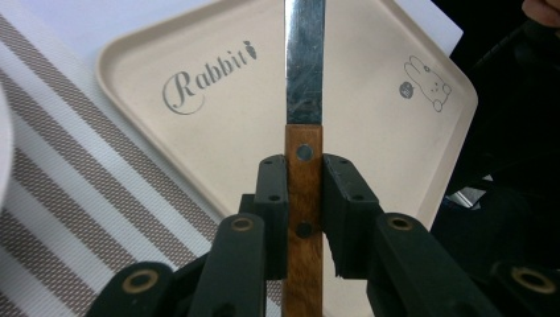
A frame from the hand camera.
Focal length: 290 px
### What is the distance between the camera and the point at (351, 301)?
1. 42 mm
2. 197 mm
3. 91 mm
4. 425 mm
2.

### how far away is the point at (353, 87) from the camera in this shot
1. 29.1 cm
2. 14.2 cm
1.

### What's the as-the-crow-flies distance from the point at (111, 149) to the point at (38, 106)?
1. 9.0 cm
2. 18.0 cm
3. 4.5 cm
3.

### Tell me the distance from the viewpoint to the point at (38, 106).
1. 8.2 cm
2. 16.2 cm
2.

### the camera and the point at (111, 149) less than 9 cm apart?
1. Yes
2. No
2.

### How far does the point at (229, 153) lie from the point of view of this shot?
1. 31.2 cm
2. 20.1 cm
2.

